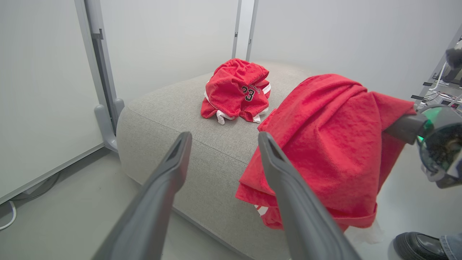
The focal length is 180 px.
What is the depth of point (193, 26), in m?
0.962
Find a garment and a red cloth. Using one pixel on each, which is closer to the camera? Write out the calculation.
Garment: at (238, 87), depth ≈ 37.8 cm
Red cloth: at (327, 123), depth ≈ 16.3 cm
Comparison: 16.3 < 37.8
Answer: red cloth
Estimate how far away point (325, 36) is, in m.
1.178
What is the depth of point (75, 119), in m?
0.593
